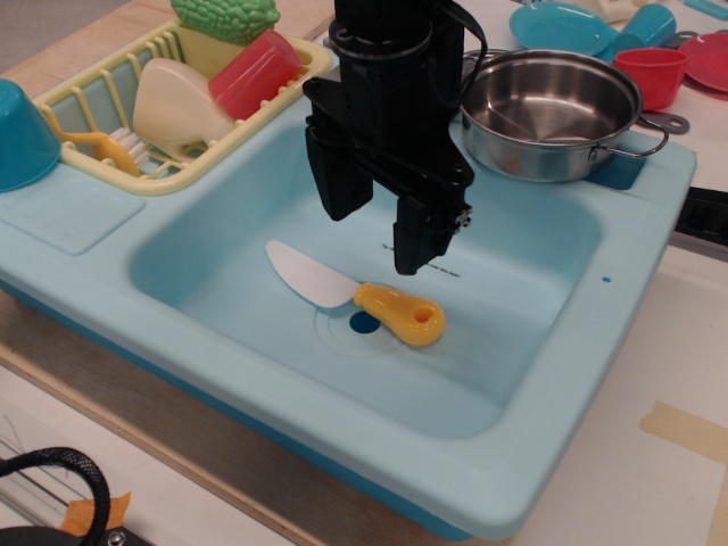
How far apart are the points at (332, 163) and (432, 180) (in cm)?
6.9
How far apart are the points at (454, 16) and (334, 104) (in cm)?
6.5
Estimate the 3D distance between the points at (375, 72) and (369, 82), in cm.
0.8
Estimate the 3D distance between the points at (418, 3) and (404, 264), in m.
0.116
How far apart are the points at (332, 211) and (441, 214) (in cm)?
7.9
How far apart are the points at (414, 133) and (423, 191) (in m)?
0.026
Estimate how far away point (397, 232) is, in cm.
30.6
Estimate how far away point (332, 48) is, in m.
0.263
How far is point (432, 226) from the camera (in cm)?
29.8
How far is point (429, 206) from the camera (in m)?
0.287
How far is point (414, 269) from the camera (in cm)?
31.7
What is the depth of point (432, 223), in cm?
29.6
